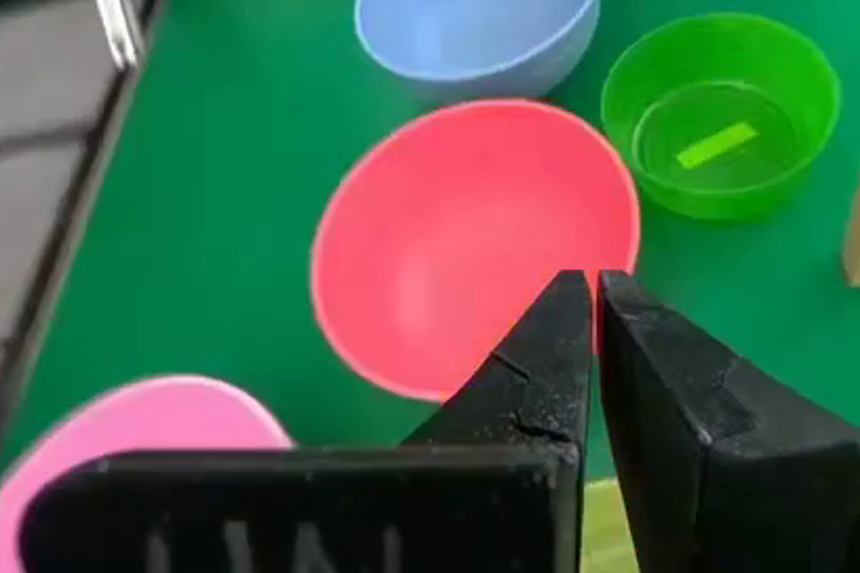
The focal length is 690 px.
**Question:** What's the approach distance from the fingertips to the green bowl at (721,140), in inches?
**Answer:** That'd be 10.9in.

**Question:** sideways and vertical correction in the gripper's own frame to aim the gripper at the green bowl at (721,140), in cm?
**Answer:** It's 9.4cm right and 4.9cm down.

